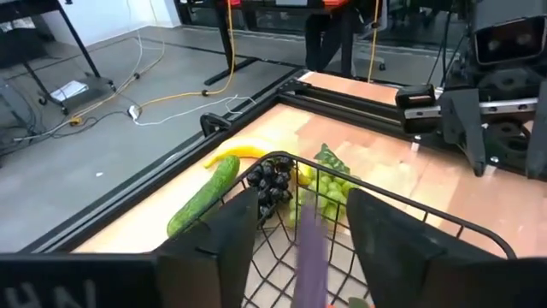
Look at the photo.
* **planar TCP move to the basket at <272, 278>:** Left: 0.6 inches, down: 8.1 inches
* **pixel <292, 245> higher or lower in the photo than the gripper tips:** Lower
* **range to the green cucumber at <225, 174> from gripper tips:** 14.2 inches
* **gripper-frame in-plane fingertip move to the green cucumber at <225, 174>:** Left: 3.8 inches, down: 5.1 inches
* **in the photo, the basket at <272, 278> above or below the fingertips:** Below
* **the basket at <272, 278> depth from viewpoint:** 13.6 inches
